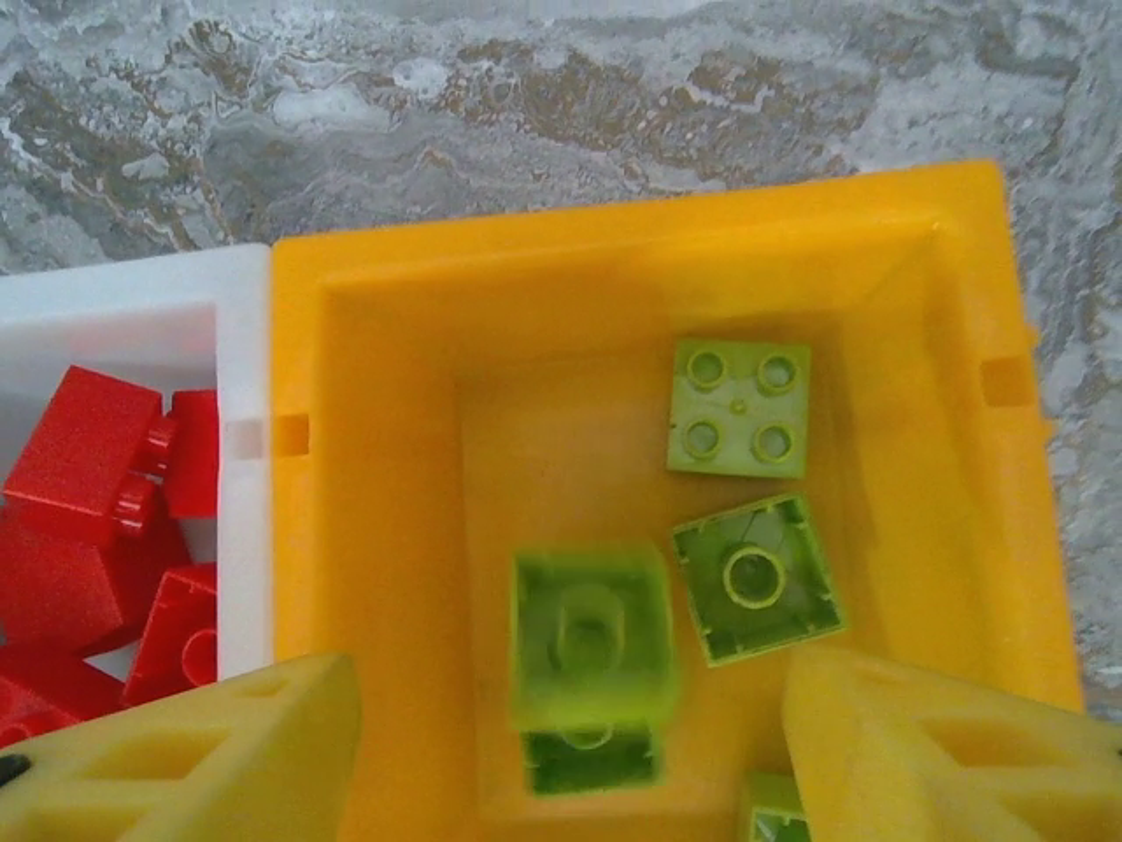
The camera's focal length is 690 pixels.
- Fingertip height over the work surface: 9.0 centimetres.
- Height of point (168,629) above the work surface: 4.5 centimetres.
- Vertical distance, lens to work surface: 18.5 centimetres.
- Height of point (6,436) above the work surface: 2.7 centimetres.
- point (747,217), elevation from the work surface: 7.7 centimetres.
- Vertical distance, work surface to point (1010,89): 0.0 centimetres.
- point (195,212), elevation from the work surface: 0.0 centimetres.
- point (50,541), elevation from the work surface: 3.7 centimetres.
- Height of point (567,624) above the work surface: 3.0 centimetres.
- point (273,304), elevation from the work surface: 7.9 centimetres.
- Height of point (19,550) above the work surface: 3.7 centimetres.
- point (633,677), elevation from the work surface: 3.0 centimetres.
